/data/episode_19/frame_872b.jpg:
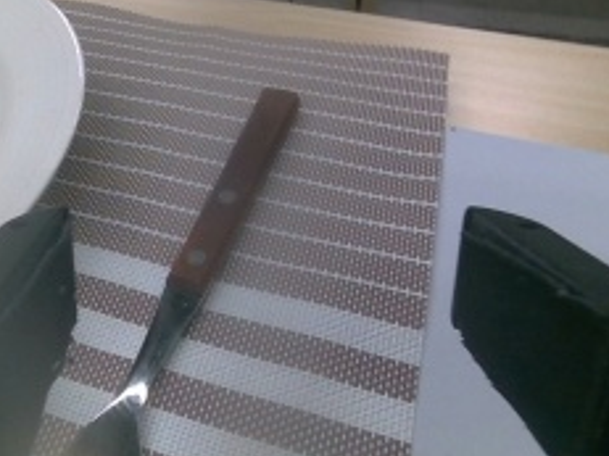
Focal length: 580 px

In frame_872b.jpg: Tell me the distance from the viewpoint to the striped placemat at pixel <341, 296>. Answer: 7 inches
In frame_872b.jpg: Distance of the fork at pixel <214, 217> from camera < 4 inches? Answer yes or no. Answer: no
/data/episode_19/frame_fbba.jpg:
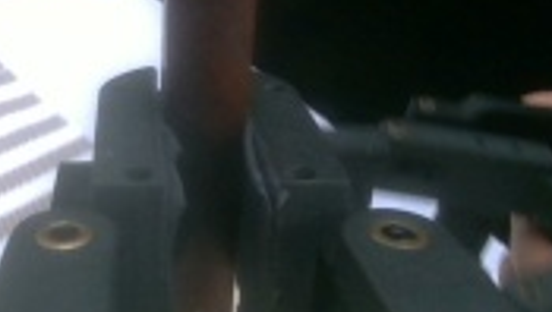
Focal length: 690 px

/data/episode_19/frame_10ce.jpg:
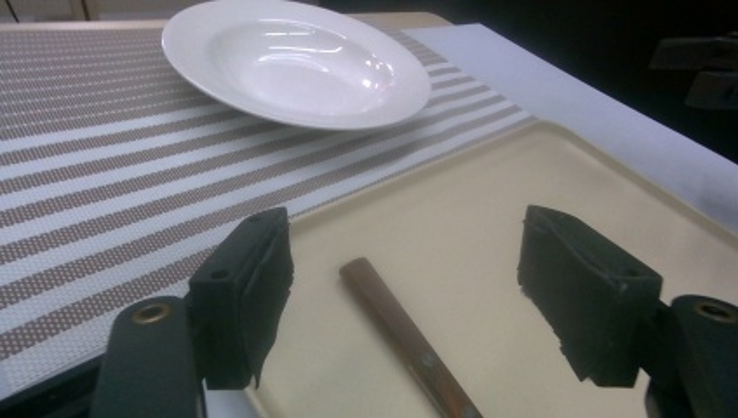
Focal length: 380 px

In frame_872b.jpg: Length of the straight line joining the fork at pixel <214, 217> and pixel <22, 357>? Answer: 5 inches
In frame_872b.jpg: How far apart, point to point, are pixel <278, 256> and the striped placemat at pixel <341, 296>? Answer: 1 inch
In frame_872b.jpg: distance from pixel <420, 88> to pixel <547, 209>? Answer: 3 inches
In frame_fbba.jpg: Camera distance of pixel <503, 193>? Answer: 8 inches
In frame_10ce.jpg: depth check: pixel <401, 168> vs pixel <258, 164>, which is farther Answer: pixel <401, 168>
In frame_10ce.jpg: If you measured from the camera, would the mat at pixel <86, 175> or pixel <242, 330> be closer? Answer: pixel <242, 330>
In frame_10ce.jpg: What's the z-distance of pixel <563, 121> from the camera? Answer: 17 inches
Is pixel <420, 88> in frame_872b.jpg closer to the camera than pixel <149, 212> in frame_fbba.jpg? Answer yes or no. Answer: no
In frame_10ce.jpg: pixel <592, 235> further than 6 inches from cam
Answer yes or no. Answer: no
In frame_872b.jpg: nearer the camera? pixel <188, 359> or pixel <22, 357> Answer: pixel <22, 357>
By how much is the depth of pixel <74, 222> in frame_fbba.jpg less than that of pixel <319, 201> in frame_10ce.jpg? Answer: 7 inches
